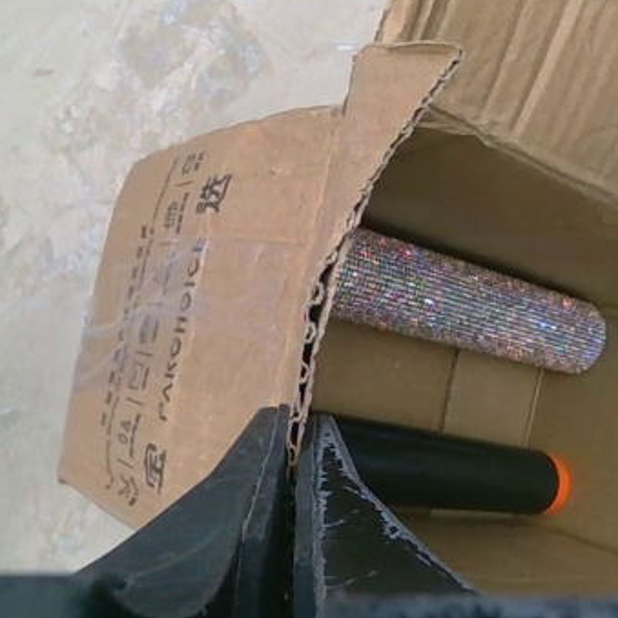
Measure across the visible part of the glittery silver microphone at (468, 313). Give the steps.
Physical size: about 3.5 cm
Endpoints: (459, 347), (482, 268)
Apparent size = sqrt((482 - 459)^2 + (347 - 268)^2) = 82 px
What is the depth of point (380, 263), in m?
0.291
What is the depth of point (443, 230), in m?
0.301
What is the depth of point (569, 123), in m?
0.228
